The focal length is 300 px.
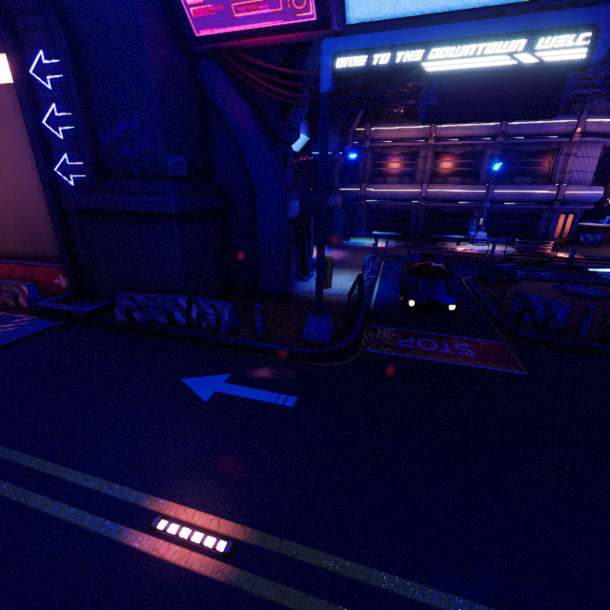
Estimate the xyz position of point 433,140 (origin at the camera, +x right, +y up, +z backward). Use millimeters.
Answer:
(10219, 13106, -24312)

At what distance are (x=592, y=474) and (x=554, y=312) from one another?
623 centimetres

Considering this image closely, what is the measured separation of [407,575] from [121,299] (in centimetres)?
1027

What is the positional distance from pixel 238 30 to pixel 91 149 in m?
5.88

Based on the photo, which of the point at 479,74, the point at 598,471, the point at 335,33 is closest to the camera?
the point at 598,471

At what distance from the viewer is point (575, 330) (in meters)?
9.93

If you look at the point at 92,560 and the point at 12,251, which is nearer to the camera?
the point at 92,560

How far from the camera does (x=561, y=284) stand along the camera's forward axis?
48.7ft

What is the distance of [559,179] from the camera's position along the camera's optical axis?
23453 mm

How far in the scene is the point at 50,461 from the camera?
5.20 m

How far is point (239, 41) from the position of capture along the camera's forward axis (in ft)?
30.2

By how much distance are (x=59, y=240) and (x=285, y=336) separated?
953 cm

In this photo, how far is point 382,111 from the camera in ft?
84.1

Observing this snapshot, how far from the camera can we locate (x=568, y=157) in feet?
75.2

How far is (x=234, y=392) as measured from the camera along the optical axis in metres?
7.03

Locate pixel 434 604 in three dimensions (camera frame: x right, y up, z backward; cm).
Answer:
(146, -340, -346)

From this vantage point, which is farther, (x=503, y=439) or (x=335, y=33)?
(x=335, y=33)

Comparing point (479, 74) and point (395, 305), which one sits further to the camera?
point (395, 305)

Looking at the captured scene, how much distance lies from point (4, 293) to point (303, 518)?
1387cm

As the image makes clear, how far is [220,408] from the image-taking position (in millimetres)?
6508

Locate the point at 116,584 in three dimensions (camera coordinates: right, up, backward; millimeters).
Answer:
(-2223, -3303, -3602)

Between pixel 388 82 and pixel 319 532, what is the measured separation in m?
30.2

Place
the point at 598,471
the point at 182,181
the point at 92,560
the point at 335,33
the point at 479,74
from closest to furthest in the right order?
the point at 92,560, the point at 598,471, the point at 479,74, the point at 335,33, the point at 182,181
